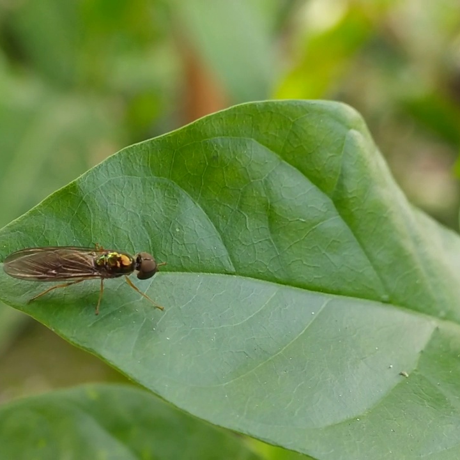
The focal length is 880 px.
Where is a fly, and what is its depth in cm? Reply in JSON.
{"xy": [78, 267], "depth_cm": 5.8}
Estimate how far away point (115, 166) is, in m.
0.048
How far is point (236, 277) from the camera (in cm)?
4.9
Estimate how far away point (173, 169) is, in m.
0.049
